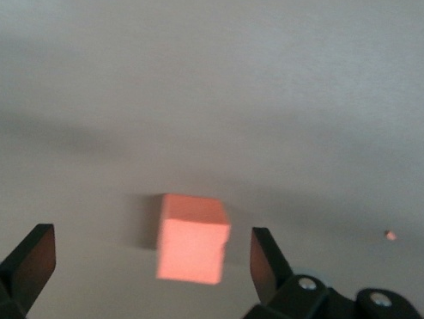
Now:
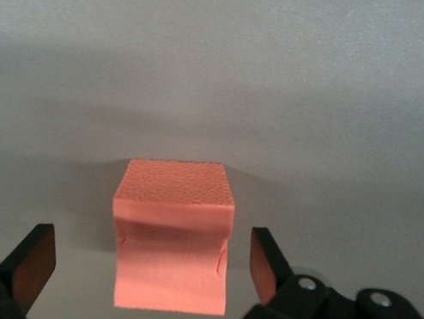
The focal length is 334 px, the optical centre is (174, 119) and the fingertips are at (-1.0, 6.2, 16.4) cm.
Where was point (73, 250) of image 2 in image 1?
[123, 248]
